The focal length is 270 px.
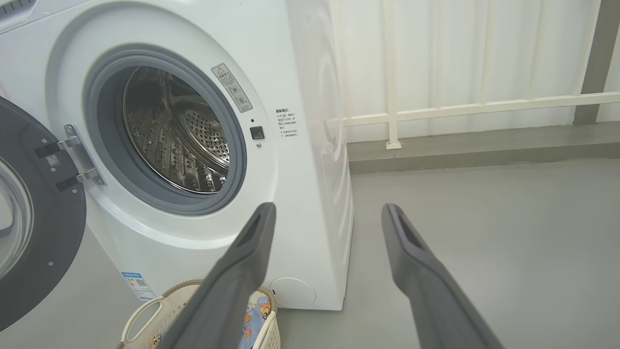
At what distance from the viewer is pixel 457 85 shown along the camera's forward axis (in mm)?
1267

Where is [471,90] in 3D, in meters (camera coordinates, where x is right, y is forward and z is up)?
(0.763, 1.258, 0.401)

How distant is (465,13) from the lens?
3.754ft

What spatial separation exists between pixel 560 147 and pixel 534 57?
398mm

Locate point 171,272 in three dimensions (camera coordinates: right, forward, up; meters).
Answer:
(-0.354, 0.684, -0.251)

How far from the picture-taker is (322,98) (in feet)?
1.845

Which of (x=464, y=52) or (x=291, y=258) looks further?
(x=464, y=52)

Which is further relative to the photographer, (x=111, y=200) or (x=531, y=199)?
(x=531, y=199)

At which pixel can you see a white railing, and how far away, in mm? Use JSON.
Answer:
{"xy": [463, 107], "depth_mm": 1262}

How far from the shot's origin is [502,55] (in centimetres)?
115.9

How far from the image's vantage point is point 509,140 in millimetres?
1219

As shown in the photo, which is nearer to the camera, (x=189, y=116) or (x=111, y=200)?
(x=111, y=200)

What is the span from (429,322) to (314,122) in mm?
421

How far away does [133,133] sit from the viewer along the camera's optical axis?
0.670 meters

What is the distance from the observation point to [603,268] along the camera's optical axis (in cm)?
60.6

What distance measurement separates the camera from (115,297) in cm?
84.8

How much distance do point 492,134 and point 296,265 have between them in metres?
1.266

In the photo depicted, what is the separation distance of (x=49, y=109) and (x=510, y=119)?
1745 millimetres
